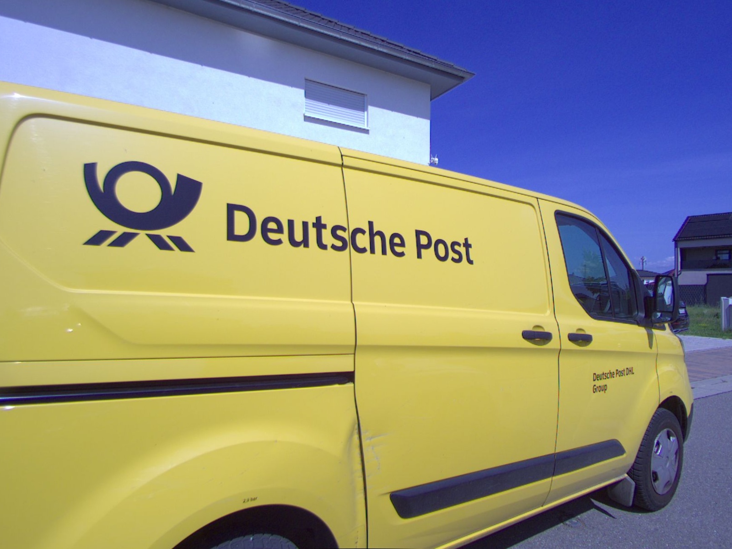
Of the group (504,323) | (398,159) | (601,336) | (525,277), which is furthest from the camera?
(601,336)

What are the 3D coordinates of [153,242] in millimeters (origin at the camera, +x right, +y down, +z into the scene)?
(-681, -99, 1448)

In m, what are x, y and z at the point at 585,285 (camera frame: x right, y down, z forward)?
(1.22, 0.06, 2.51)

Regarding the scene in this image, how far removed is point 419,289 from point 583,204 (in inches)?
56.1

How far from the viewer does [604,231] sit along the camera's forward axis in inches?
111

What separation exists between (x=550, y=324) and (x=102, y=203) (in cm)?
203

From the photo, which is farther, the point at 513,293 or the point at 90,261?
the point at 513,293

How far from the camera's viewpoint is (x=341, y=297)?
166cm

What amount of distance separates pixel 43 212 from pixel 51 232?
7 cm

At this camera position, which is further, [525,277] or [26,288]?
[525,277]

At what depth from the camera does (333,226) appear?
1486 mm

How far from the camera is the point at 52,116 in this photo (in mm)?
1453

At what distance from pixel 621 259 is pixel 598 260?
414mm

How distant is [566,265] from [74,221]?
226cm

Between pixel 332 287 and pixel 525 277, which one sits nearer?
pixel 332 287

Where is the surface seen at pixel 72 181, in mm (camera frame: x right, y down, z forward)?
(-1040, -317, 1602)

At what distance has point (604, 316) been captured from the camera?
264 centimetres

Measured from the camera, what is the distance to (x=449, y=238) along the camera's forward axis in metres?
2.00

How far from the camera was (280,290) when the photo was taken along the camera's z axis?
1.44m

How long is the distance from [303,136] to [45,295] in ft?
3.01

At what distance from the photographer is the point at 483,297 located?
6.84ft

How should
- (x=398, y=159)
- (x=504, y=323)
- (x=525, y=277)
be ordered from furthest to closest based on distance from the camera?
(x=525, y=277) > (x=504, y=323) > (x=398, y=159)

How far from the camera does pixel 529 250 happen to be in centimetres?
234
